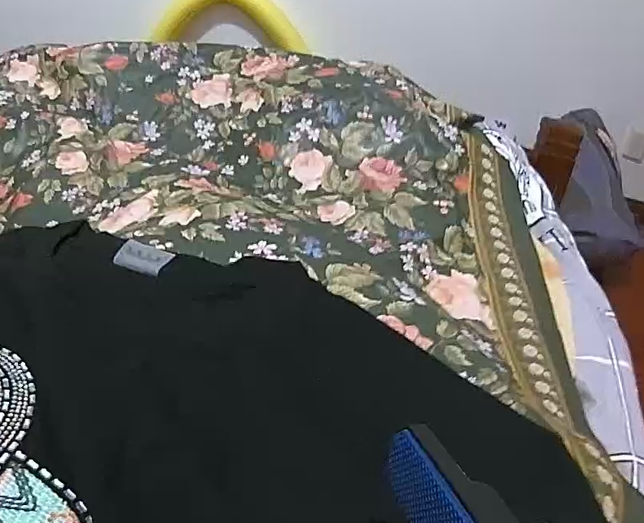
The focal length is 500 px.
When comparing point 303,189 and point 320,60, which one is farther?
point 320,60

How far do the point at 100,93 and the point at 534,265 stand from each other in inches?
19.67

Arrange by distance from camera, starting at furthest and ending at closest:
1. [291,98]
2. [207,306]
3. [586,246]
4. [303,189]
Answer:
[586,246] > [291,98] > [303,189] > [207,306]

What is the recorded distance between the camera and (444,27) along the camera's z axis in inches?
47.31

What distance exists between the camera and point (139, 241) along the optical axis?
0.289 m

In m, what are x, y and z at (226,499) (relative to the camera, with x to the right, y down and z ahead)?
(-0.029, 0.080, 0.154)

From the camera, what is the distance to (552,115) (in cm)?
132.4

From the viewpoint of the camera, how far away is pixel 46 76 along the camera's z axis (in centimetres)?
53.7

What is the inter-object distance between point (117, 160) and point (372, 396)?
1.233 ft

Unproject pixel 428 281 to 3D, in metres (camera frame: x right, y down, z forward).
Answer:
(0.078, 0.013, 0.362)

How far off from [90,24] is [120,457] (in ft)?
4.609

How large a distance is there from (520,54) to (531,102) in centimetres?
14.6

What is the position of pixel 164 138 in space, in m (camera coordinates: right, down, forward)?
(-0.166, -0.137, 0.521)

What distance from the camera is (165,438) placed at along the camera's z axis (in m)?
0.165

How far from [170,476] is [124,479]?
0.052 ft

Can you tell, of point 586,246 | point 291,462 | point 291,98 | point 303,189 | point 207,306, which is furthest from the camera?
point 586,246

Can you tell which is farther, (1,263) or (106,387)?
(1,263)

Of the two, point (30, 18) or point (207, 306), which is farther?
point (30, 18)

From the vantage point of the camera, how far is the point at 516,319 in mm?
349

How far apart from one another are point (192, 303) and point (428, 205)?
0.270 metres

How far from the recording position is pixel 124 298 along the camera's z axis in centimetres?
22.2

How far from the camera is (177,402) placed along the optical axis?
7.02 inches

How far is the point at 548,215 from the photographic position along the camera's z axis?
501mm
